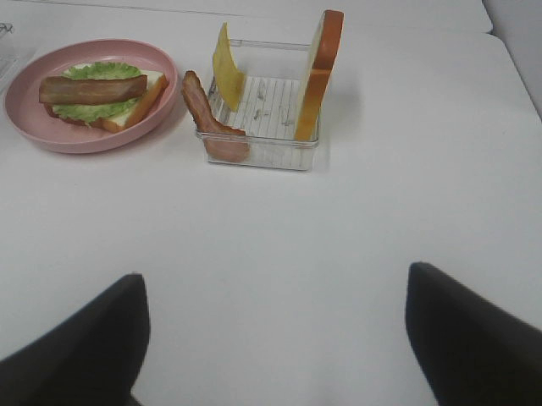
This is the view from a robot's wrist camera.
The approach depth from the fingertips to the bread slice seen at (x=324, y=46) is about 326 mm.
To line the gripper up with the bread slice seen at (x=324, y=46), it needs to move 58 mm right.
